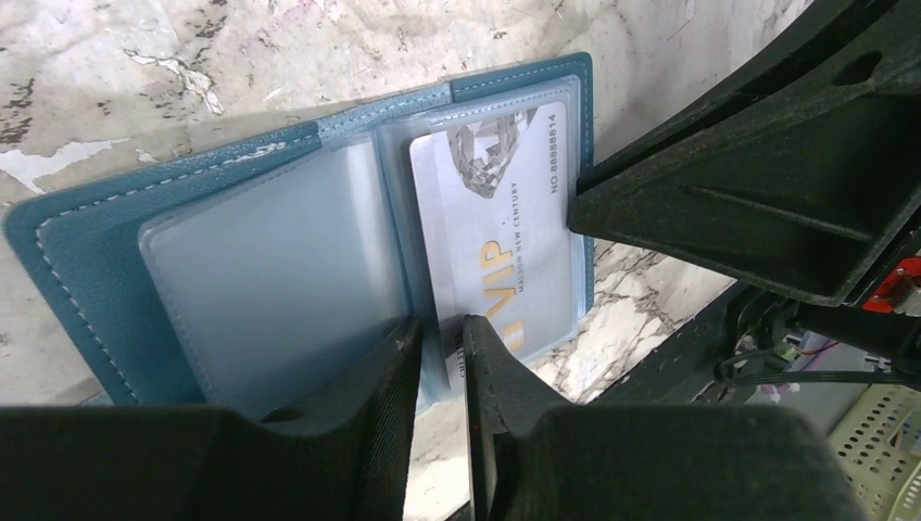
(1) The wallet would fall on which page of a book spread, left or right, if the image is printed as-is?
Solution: Left
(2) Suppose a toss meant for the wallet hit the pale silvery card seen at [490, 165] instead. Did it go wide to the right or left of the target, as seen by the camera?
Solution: Right
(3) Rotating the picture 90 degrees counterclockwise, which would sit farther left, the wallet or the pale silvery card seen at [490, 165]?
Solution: The pale silvery card
